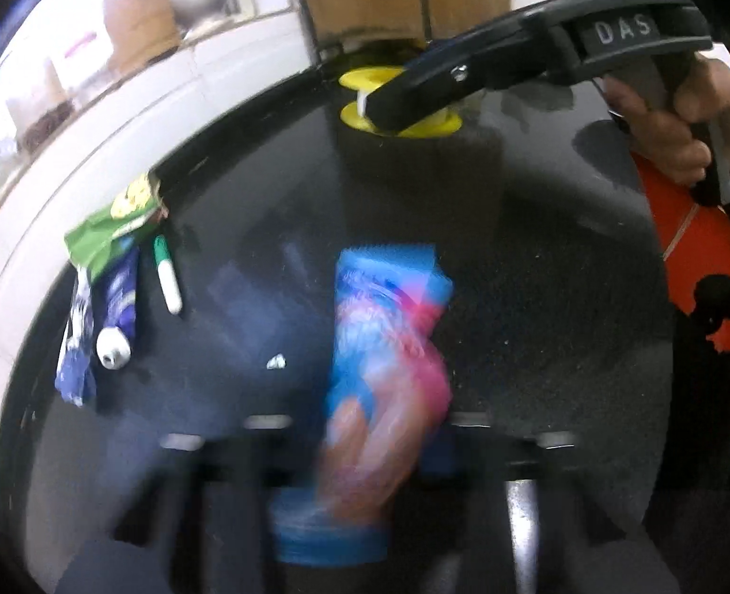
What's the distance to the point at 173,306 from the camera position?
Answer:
approximately 16.9 cm
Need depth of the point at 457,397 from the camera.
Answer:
approximately 12.2 cm
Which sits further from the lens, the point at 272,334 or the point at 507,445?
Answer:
the point at 272,334
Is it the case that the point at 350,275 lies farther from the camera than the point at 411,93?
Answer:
yes
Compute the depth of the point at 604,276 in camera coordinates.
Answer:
approximately 14.0 cm
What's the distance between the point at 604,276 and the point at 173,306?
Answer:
approximately 28.8 cm
